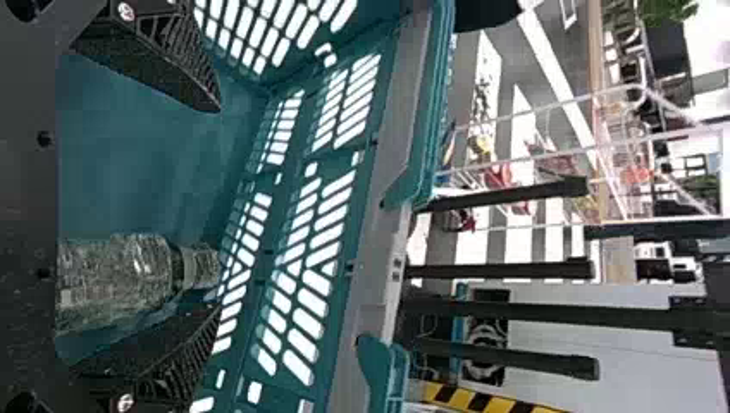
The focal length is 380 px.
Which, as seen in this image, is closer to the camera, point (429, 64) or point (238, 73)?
point (429, 64)

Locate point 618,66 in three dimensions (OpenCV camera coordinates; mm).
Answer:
(4771, -2666, 7116)

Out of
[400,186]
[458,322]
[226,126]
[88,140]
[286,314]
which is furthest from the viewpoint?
[458,322]

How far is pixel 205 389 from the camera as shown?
286 mm

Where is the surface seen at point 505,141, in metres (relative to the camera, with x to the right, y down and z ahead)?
(1.151, -0.538, 3.187)

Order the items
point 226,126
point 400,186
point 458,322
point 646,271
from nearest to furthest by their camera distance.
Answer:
point 400,186, point 226,126, point 458,322, point 646,271

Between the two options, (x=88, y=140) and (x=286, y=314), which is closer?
(x=286, y=314)

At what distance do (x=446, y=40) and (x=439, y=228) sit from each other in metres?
2.00

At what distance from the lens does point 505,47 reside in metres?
3.42

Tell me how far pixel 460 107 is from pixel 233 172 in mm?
2496

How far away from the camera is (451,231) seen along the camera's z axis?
2237mm

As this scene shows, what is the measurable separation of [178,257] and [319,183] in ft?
0.41

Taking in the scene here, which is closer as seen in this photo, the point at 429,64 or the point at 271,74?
the point at 429,64

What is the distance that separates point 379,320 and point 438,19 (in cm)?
21.6

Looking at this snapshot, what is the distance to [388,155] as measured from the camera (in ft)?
0.81

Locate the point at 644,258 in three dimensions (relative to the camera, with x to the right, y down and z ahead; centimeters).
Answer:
(540.5, 106.7, 730.3)

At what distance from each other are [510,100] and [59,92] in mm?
3492

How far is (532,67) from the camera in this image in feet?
12.93

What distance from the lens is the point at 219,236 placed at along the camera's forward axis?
1.249 feet

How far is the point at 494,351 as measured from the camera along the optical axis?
133.4 cm

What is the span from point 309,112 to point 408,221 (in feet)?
0.56

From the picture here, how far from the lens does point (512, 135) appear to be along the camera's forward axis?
328.8 centimetres

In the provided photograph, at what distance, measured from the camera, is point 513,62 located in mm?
3539
